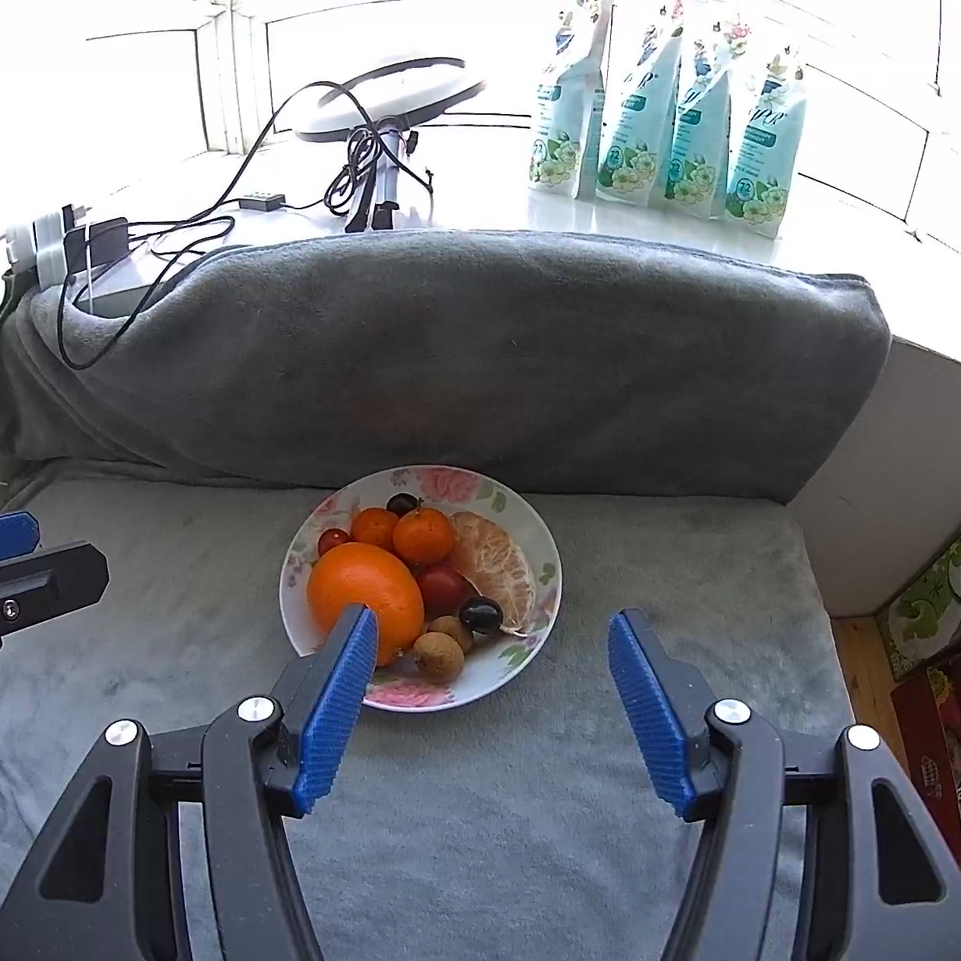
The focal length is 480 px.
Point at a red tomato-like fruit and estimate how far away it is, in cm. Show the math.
Position in the image: (444, 587)
Endpoints: (438, 563), (454, 614)
Span in pixels = sqrt((454 - 438)^2 + (614 - 563)^2) = 53 px
Physical span: about 3.3 cm
Depth = focal length * physical span / span in pixels = 480 * 3.3 / 53 = 29.9 cm
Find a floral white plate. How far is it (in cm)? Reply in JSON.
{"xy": [397, 689], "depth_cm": 25.1}
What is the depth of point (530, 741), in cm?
25.1
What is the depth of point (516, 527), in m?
0.325
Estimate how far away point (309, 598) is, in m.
0.258
